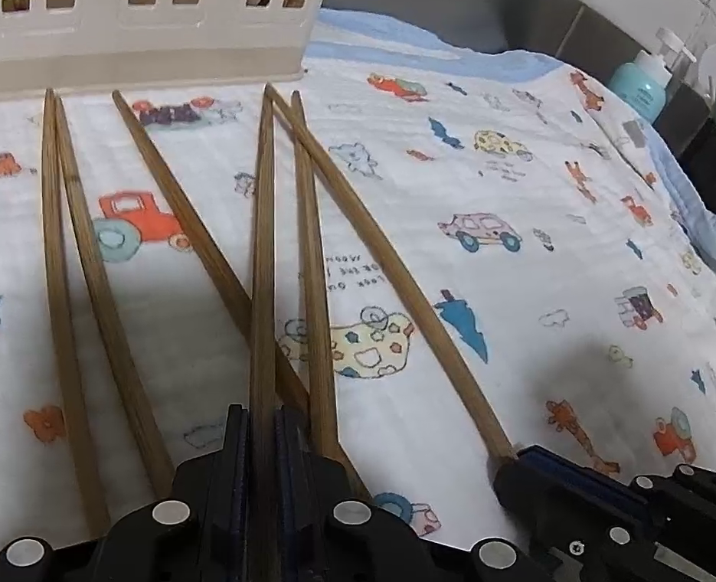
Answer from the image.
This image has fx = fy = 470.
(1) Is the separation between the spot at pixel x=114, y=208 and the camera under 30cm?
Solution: Yes
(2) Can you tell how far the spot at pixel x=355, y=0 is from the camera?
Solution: Approx. 36cm
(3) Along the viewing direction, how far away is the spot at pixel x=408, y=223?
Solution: Approx. 21cm
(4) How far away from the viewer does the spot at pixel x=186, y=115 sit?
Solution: Approx. 21cm
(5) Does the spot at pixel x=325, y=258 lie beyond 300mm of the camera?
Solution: No
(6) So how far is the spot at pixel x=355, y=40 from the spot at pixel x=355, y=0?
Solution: Approx. 5cm
